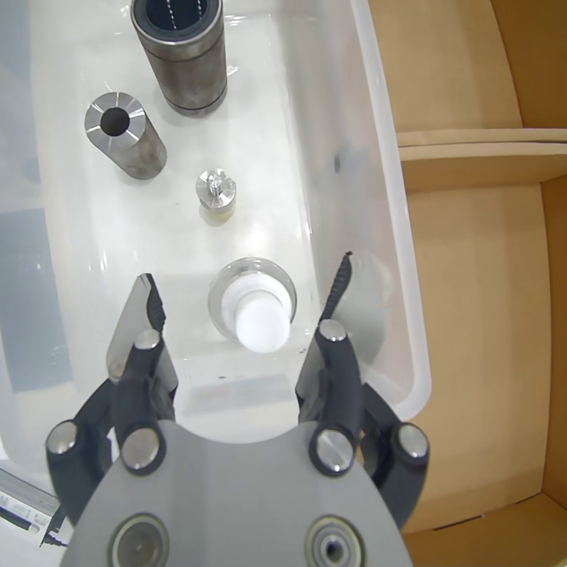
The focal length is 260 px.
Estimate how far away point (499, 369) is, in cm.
21.0
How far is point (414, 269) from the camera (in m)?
0.113
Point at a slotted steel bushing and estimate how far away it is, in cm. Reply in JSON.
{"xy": [126, 134], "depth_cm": 15.4}
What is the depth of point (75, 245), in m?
0.201
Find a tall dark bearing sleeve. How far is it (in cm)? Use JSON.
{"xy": [181, 57], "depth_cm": 14.3}
